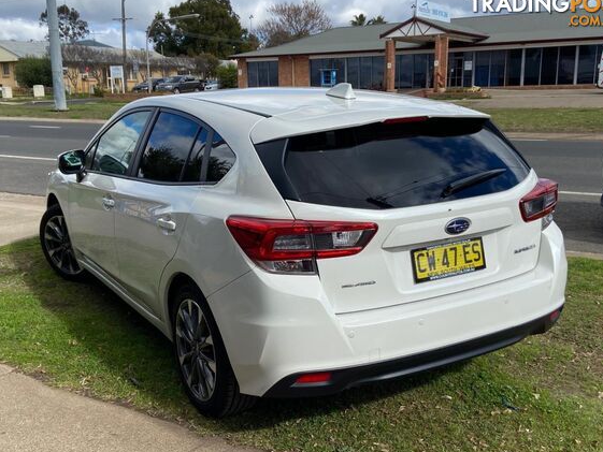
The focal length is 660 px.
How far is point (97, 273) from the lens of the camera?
15.8 feet

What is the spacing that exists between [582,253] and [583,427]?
3417mm

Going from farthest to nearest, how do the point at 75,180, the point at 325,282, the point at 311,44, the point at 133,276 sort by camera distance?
the point at 311,44 > the point at 75,180 > the point at 133,276 > the point at 325,282

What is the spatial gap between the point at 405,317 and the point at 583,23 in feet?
163

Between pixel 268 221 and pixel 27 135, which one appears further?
pixel 27 135

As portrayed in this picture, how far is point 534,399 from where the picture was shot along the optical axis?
3.43 metres

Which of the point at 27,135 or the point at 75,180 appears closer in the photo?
the point at 75,180

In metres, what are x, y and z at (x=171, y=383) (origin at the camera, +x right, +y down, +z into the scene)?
(-0.74, 0.90, 3.75)

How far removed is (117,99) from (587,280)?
49.4 m

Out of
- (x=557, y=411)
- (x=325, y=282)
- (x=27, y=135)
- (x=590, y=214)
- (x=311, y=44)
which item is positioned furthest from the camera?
(x=311, y=44)

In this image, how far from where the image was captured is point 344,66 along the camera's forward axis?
5186 cm

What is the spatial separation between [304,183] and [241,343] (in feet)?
2.48

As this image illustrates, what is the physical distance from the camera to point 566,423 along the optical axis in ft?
10.6

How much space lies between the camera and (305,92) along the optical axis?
402cm

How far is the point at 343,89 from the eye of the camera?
142 inches

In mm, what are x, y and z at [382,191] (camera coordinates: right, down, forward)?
(356, -152, 2946)

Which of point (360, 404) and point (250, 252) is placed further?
point (360, 404)

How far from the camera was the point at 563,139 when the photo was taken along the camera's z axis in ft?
57.4

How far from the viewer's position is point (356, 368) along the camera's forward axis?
112 inches

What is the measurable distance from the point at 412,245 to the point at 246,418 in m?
1.26

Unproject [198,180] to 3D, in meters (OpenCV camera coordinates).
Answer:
(-0.53, -0.23, 3.40)

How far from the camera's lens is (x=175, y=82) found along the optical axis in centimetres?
6386

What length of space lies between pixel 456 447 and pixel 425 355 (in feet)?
1.55
